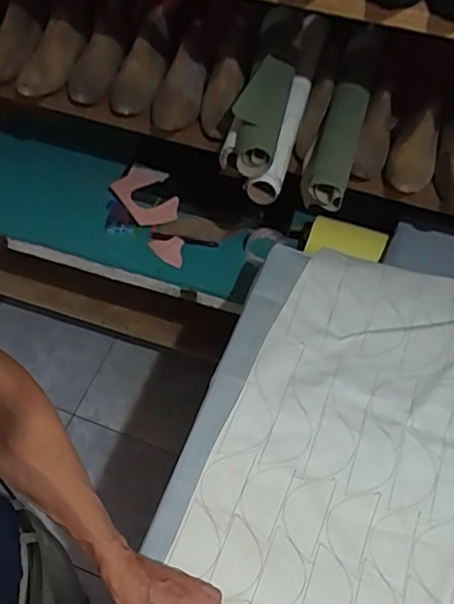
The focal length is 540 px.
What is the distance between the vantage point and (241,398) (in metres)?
0.75

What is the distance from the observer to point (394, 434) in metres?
0.76

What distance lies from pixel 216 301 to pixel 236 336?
27.4cm

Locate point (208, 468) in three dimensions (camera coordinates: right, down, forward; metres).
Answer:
(-0.024, 0.222, 0.679)

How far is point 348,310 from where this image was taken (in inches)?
34.70

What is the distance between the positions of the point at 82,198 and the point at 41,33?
28.7 centimetres

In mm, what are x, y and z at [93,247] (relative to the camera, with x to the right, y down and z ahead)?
(-275, -95, 1125)

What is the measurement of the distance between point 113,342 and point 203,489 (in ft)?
3.30

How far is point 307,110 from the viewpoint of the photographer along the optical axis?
3.381ft

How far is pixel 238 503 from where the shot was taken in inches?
25.86

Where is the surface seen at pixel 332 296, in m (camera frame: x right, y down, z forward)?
(0.159, 0.007, 0.901)

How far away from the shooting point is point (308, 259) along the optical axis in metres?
0.94

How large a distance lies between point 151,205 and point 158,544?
0.77 meters

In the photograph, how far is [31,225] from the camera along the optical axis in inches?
45.44

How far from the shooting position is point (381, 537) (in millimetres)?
656

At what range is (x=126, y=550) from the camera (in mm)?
513

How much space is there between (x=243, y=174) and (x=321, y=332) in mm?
270

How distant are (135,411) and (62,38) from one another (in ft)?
2.92
